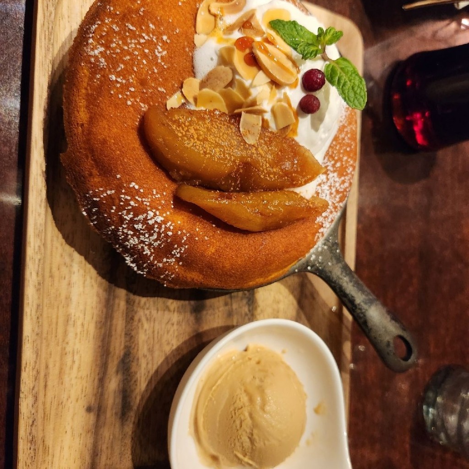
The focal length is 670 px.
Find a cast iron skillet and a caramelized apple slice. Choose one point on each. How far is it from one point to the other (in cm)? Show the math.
Cast iron skillet: at (358, 300), depth ≈ 35.4 cm
Caramelized apple slice: at (225, 152), depth ≈ 28.1 cm
Offset in the image plane ≈ 9.8 cm
Depth offset = 35.4 − 28.1 = 7.3 cm
Total distance = √(offset in the image plane² + depth offset²) = √(9.8² + 7.3²) = 12.2 cm
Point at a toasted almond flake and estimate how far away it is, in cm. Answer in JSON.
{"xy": [275, 63], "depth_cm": 29.3}
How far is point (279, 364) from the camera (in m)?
0.351
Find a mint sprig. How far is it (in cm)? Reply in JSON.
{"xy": [331, 68], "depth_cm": 30.3}
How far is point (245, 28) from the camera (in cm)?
29.3
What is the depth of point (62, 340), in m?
0.316
